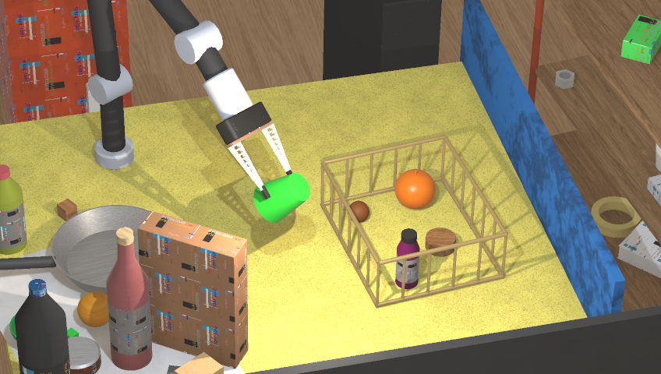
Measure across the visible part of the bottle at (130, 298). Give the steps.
Real size: about 7.4 cm
Endpoints: (108, 300), (149, 297)
Size in pixels = sqrt((149 - 108)^2 + (300 - 297)^2) = 41 px
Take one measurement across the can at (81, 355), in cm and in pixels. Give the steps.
Real size: about 5.5 cm
Endpoints: (69, 355), (100, 355)
Size in pixels = 100 - 69 = 31 px
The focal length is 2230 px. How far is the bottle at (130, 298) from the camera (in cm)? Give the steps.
Distance from the camera = focal length * real size / size in pixels = 2230 * 7.4 / 41 = 402.5 cm
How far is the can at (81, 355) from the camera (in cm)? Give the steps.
Distance from the camera = focal length * real size / size in pixels = 2230 * 5.5 / 31 = 395.6 cm
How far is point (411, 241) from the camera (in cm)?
419.8
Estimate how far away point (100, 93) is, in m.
4.41
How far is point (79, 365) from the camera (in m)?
4.04
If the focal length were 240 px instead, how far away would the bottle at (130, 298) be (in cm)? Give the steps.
Distance from the camera = focal length * real size / size in pixels = 240 * 7.4 / 41 = 43.3 cm
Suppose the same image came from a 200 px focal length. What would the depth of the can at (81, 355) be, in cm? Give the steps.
Distance from the camera = focal length * real size / size in pixels = 200 * 5.5 / 31 = 35.5 cm
